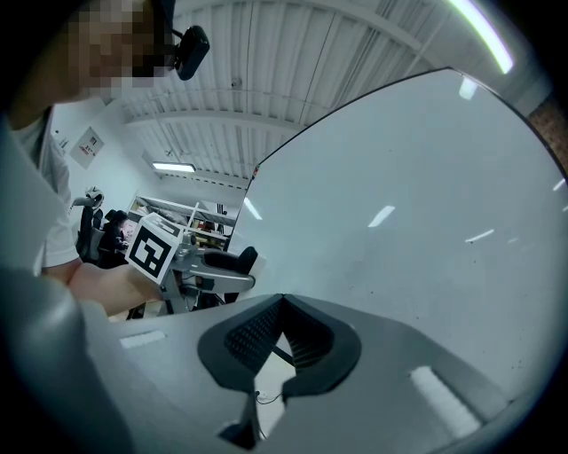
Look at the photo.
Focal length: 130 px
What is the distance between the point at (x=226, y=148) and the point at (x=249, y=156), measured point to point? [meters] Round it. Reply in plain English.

That's roughly 0.5 m.

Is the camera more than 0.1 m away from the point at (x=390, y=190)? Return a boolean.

True

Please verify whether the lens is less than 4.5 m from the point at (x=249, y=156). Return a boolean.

True

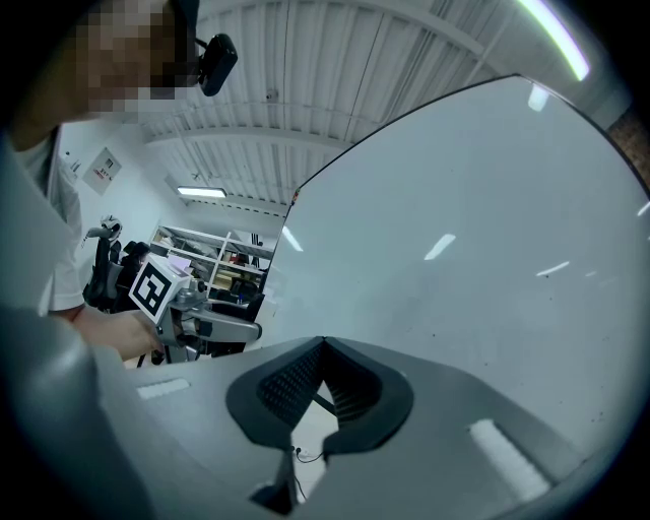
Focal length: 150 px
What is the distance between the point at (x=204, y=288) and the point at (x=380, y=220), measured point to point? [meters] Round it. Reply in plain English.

That's roughly 0.4 m.

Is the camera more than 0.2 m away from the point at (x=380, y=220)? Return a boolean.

True

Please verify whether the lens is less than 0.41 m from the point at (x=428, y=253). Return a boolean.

True

